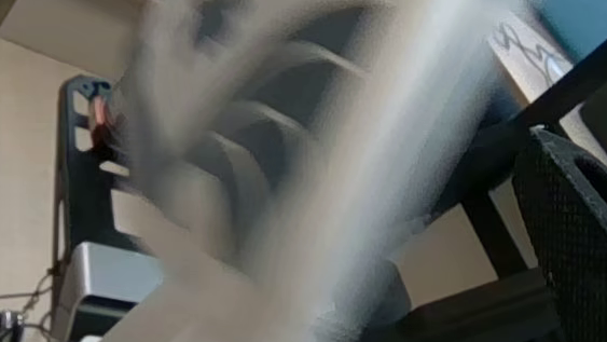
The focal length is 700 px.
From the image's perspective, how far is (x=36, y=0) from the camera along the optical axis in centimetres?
153.8

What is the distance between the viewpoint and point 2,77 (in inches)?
60.20

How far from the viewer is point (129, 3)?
1583mm

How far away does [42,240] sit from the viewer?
133.1 cm

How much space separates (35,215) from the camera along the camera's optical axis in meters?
1.360

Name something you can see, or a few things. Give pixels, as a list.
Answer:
- bag (372, 38)

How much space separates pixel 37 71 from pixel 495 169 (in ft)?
4.858

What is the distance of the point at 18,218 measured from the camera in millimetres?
1327

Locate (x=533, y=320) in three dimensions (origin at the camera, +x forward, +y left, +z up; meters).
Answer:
(0.315, -0.096, -0.063)

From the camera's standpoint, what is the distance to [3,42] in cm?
160.7

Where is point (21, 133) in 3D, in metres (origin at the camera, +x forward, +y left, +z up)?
(1.472, 0.617, 0.083)

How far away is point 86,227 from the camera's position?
0.595 meters
